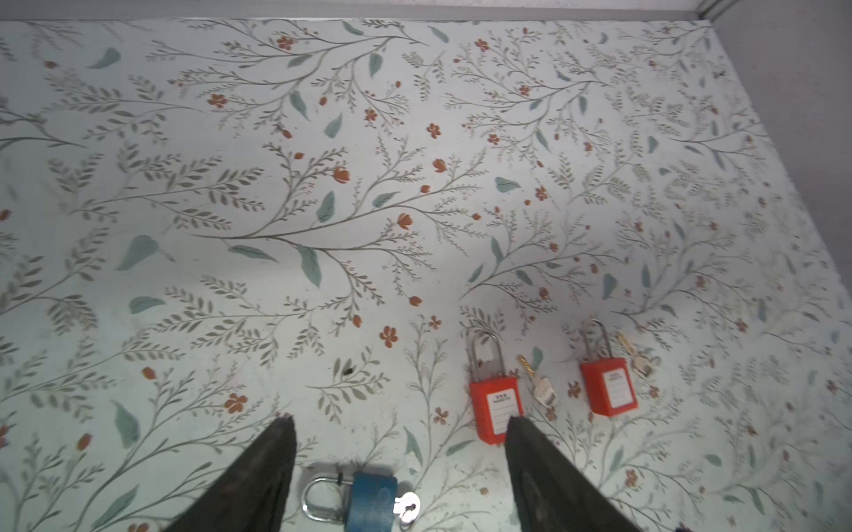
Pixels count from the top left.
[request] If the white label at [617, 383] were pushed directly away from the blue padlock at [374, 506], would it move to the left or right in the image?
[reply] right
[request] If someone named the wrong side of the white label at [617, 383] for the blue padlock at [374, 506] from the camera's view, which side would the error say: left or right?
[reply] right
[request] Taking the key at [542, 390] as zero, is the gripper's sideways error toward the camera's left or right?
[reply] left
